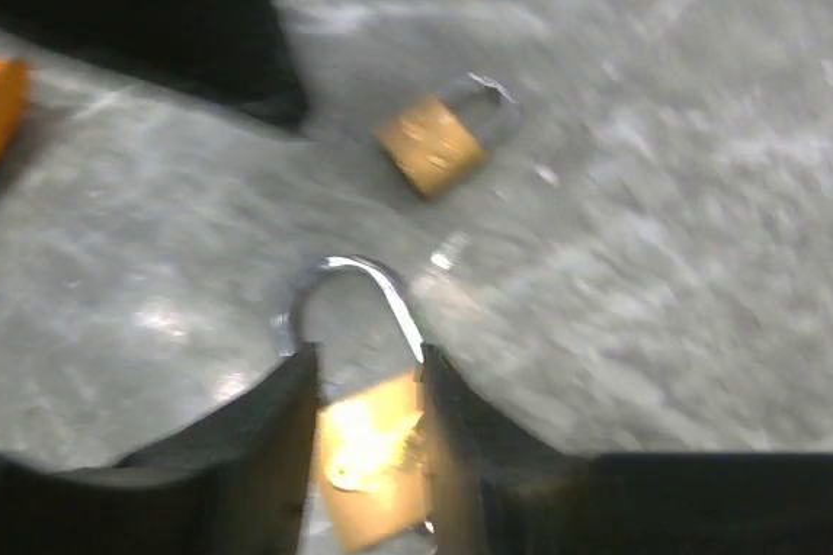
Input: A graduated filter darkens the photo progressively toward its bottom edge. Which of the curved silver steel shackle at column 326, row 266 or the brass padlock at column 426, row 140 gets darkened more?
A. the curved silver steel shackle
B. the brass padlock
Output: A.
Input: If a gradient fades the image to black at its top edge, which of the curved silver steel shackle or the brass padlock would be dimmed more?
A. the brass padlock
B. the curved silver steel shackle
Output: A.
